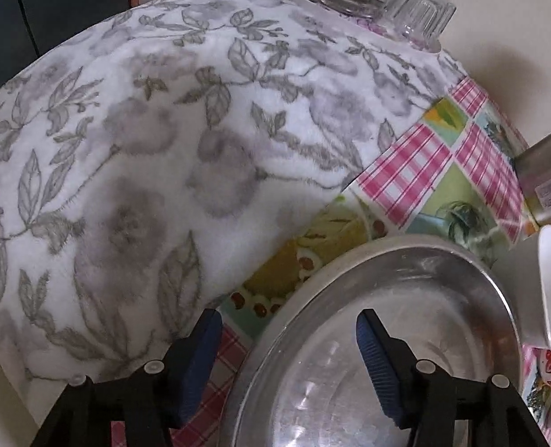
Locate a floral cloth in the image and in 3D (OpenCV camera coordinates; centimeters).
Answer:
(133, 161), at (-9.0, -4.0, 15.4)

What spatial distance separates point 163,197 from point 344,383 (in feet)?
0.491

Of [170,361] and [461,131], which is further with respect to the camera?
[461,131]

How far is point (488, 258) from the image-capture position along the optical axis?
0.629 ft

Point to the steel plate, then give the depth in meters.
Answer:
(332, 383), 0.130 meters

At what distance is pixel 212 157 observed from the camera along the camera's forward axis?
0.166 meters

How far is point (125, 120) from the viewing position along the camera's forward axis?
163 millimetres

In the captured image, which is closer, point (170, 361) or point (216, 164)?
point (170, 361)

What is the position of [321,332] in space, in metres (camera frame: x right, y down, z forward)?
(0.024, 0.058, 0.136)

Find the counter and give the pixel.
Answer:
(413, 170)

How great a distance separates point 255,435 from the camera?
0.104m

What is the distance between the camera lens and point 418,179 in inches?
7.81

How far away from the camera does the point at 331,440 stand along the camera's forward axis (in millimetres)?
118

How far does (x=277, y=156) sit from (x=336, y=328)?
4.44 inches

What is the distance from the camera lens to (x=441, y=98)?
265 mm

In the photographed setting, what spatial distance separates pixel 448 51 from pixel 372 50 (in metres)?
0.242

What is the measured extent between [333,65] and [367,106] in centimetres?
5.8

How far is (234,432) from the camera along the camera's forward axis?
8.5 cm

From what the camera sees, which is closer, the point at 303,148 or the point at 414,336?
the point at 414,336

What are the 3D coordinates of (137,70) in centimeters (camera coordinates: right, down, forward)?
(-11.6, -13.1, 18.2)
